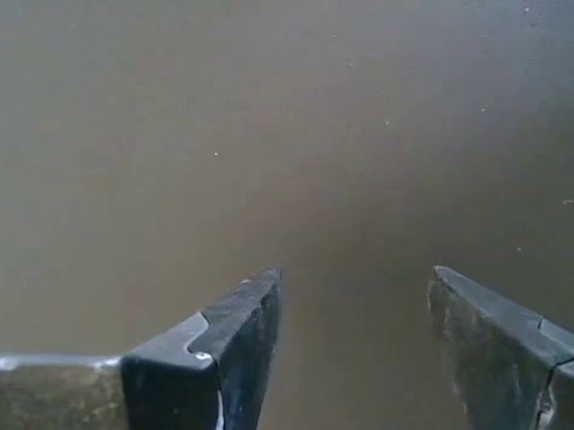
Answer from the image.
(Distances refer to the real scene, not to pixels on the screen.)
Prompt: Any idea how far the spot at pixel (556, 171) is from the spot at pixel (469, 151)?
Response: Best guess: 0.038 meters.

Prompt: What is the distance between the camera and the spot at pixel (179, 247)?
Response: That's 0.177 meters.

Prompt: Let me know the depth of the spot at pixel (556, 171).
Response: The camera is 0.158 meters from the spot at pixel (556, 171).

